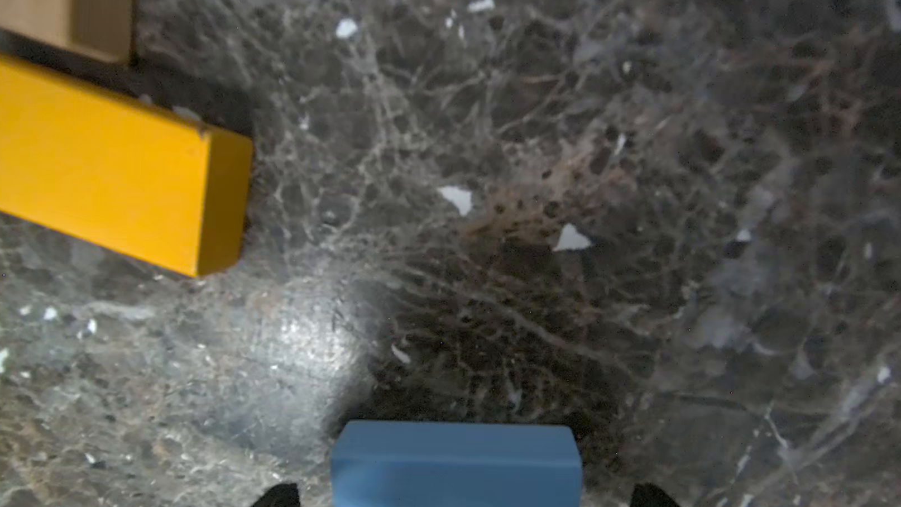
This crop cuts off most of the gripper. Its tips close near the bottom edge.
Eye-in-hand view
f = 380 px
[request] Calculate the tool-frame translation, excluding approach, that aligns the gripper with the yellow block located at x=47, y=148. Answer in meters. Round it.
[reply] left by 0.08 / up by 0.08
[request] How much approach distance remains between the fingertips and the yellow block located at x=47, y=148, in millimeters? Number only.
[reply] 16
